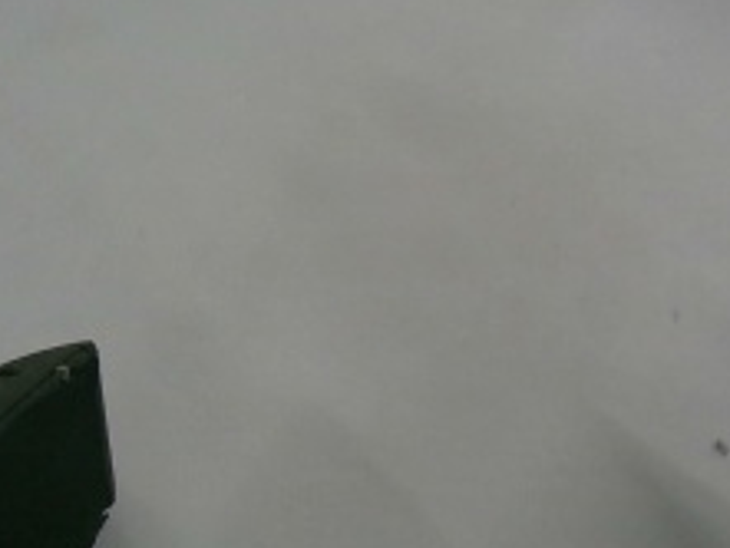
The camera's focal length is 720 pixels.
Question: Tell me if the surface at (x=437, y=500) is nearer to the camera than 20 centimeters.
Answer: yes

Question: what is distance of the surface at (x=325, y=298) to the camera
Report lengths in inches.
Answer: 5.2 inches, roughly.

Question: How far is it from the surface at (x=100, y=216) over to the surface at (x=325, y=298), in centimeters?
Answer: 4.8 centimeters

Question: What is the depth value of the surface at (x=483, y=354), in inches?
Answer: It's 5.0 inches away.

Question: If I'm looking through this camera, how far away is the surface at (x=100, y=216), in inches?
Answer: The camera is 5.6 inches from the surface at (x=100, y=216).

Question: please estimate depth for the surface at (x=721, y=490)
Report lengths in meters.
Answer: That's 0.112 meters.

